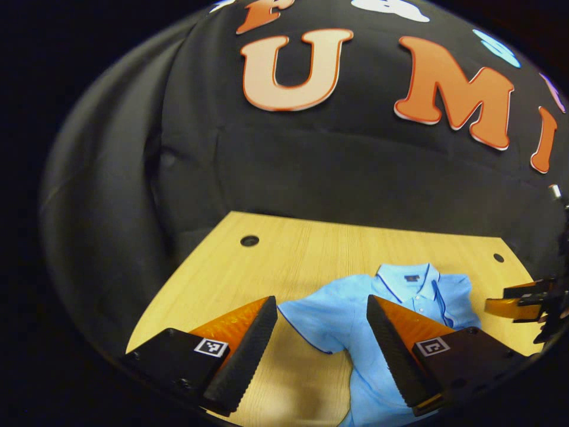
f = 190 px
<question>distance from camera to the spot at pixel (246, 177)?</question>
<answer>The distance from the camera to the spot at pixel (246, 177) is 571 millimeters.</answer>
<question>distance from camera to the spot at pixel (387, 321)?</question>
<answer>The distance from the camera to the spot at pixel (387, 321) is 90 millimeters.</answer>
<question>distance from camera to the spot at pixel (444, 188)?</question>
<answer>The distance from the camera to the spot at pixel (444, 188) is 396 millimeters.</answer>
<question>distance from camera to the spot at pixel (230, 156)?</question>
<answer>The distance from the camera to the spot at pixel (230, 156) is 543 millimeters.</answer>
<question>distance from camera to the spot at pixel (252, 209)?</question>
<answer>The distance from the camera to the spot at pixel (252, 209) is 648 millimeters.</answer>
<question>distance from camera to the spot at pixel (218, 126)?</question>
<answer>The distance from the camera to the spot at pixel (218, 126) is 499 millimeters.</answer>
